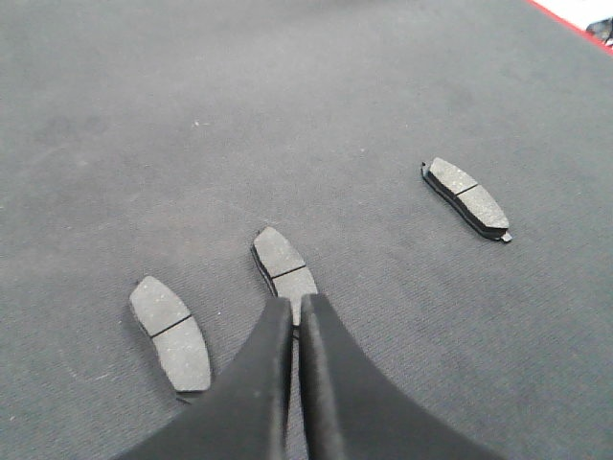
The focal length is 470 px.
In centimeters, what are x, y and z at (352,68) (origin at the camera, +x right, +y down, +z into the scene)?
(7.0, -18.3, 60.6)

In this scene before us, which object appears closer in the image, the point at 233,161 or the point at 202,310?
the point at 202,310

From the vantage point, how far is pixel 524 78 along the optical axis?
0.633 m

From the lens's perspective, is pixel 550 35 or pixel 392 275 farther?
pixel 550 35

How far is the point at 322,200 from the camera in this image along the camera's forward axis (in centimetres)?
45.4

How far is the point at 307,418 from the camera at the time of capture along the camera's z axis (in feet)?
0.288

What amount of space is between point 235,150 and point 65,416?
277 millimetres

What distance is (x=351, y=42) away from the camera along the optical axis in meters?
0.646

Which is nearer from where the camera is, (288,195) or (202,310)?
(202,310)

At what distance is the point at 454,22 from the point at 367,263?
0.476m

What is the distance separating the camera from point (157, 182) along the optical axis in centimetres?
44.8

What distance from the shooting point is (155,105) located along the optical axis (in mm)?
519

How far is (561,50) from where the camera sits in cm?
68.9

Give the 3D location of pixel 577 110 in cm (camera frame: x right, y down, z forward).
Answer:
(34.7, -12.6, 59.6)

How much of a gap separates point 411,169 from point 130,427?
0.346 meters

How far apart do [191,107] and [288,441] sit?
1.172 ft

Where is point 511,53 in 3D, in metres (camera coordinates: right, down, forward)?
(0.300, -0.224, 0.672)

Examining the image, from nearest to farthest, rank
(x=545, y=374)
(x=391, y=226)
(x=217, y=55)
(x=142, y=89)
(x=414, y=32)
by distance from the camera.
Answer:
(x=545, y=374) → (x=391, y=226) → (x=142, y=89) → (x=217, y=55) → (x=414, y=32)

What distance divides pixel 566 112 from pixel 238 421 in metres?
0.640

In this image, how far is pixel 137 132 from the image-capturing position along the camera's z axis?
48.9 cm

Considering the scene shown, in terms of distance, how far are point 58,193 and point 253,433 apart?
0.421 m

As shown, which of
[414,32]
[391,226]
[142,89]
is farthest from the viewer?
[414,32]

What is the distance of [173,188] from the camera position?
1.461ft
